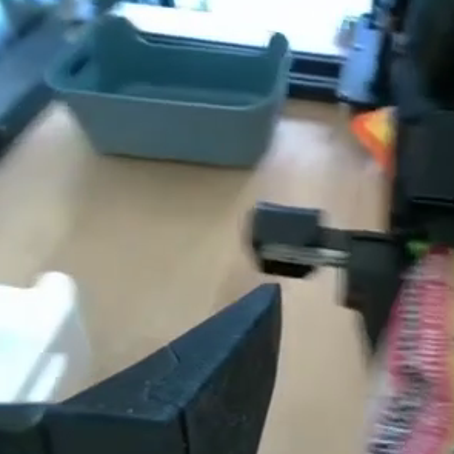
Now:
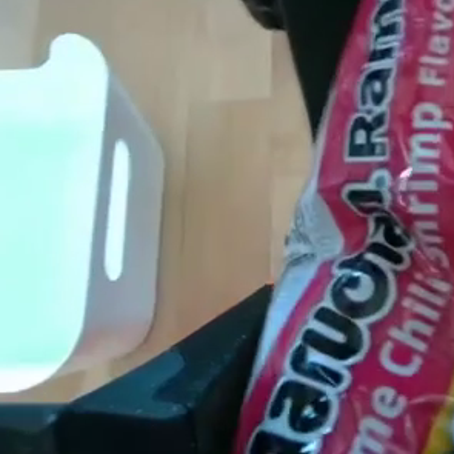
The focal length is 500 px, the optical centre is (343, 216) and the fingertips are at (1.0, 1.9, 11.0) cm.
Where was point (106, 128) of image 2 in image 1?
[54, 340]
